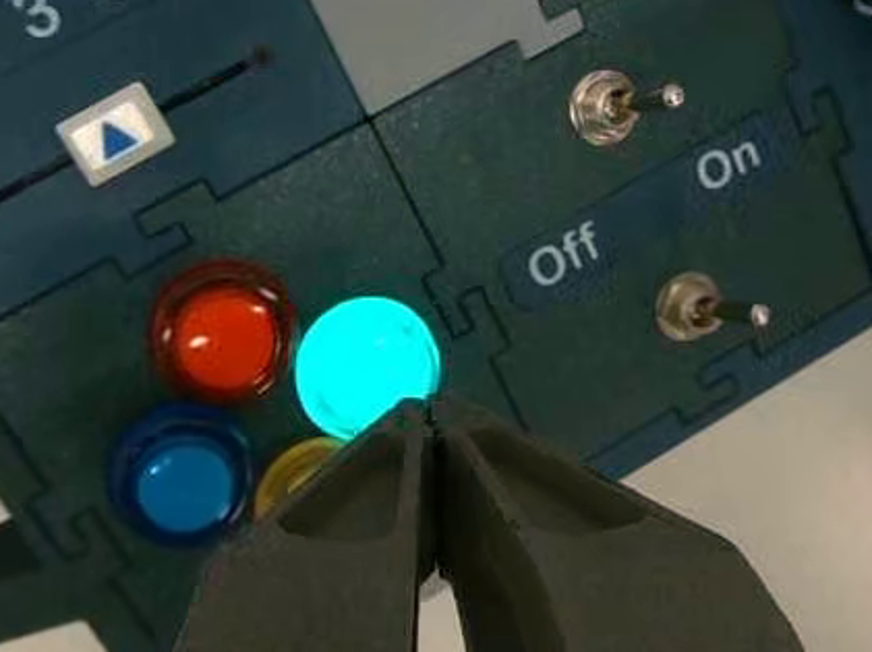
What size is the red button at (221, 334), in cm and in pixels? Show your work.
Actual size: about 3.0 cm
Endpoints: (221, 261), (221, 402)
Size in the image = 402 - 261 = 141 px
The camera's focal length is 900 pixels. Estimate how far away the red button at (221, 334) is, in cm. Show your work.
Distance from the camera = focal length * actual size / size in the image = 900 * 3.0 / 141 = 19.1 cm
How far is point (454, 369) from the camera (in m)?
0.208
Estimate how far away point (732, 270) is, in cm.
21.9
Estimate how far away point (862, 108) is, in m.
0.218
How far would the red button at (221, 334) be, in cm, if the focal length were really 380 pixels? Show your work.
Distance from the camera = focal length * actual size / size in the image = 380 * 3.0 / 141 = 8.1 cm
